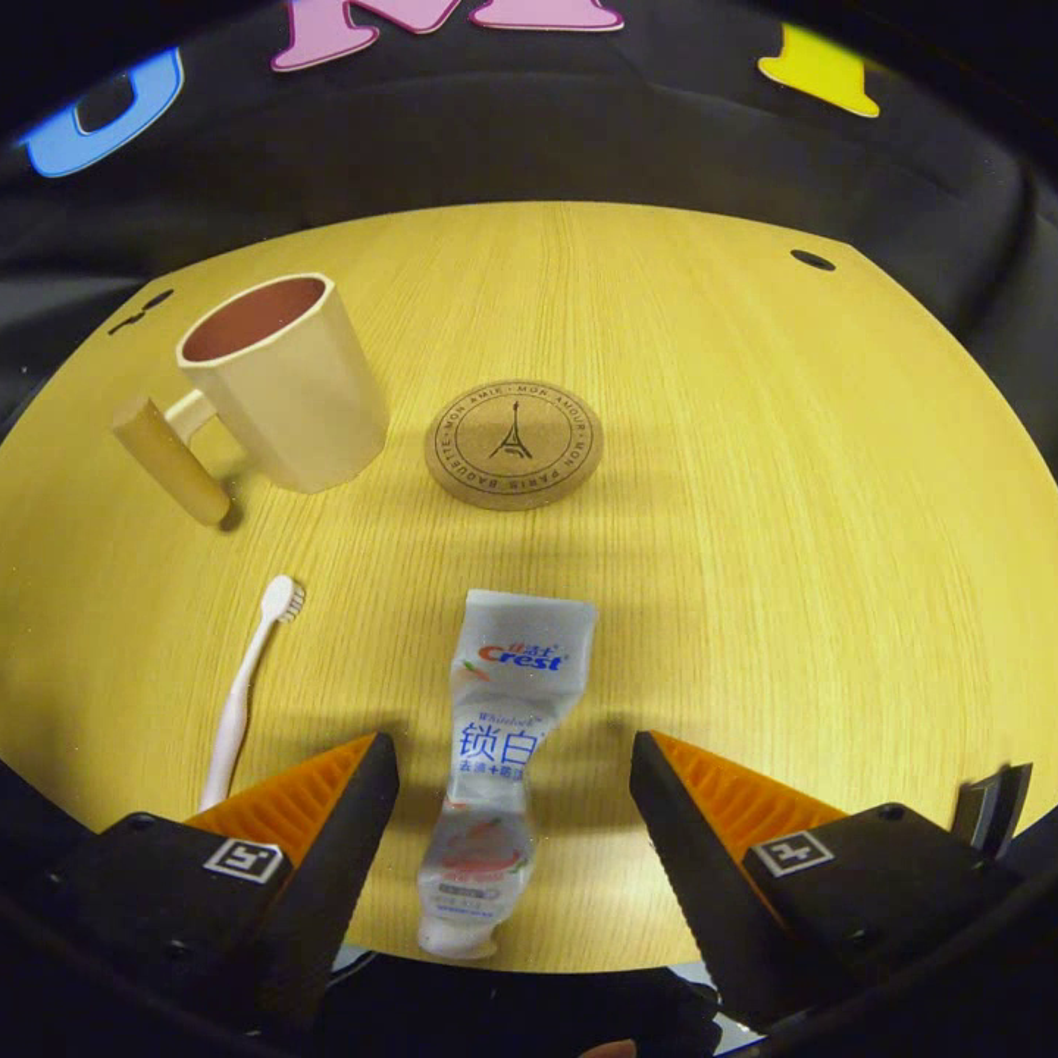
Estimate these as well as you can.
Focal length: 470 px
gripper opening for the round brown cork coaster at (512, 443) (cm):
9.0
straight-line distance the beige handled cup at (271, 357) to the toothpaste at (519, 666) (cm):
15.9
